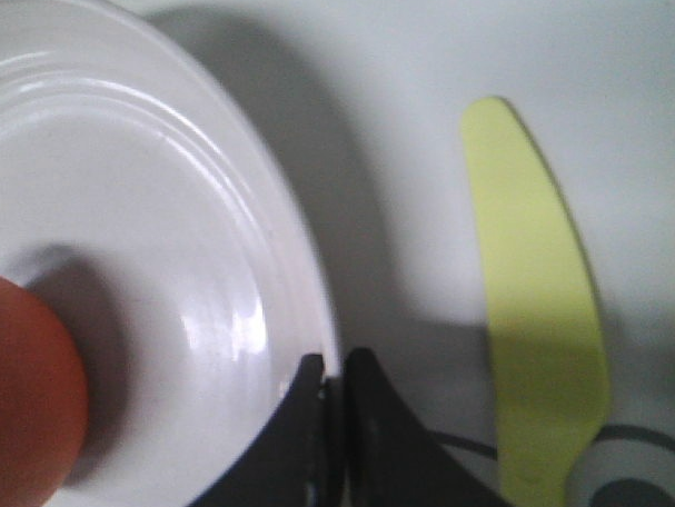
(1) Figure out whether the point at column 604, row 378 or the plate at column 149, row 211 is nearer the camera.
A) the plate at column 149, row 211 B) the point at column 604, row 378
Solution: B
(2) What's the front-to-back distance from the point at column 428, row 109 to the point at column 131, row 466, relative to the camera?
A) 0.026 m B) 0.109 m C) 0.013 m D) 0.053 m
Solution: A
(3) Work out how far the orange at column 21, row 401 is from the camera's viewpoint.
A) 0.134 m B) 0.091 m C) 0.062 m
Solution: A
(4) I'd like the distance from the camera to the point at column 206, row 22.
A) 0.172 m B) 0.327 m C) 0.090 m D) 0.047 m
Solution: A
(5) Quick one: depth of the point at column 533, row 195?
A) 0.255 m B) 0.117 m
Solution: B
